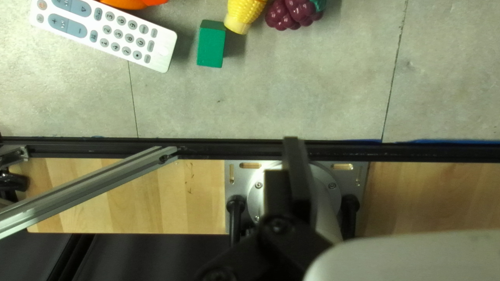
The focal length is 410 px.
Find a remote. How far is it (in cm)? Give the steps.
Pixel: (67, 14)
Opposite edges: (32, 0), (172, 53)
Size in the image = √((172 - 32)² + (53 - 0)²) = 150 px
Physical size ≈ 14.9 cm
Depth = focal length · physical size / size in the image = 410 · 14.9 / 150 = 40.7 cm
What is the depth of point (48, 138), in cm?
50.9
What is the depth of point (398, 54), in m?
0.46
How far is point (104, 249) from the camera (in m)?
1.14
